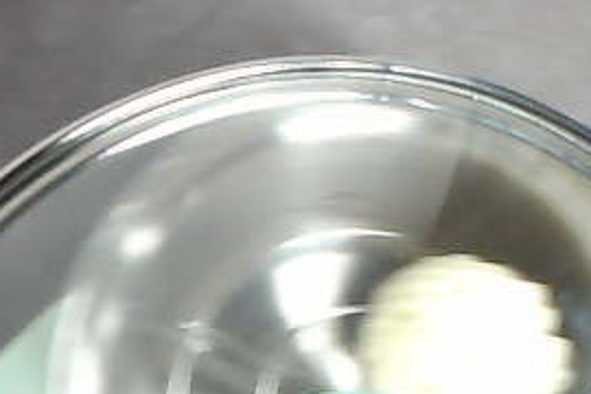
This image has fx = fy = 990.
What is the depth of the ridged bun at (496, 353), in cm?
18.1
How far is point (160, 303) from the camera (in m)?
0.171
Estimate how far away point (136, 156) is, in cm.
16.3
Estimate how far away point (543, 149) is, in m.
0.170
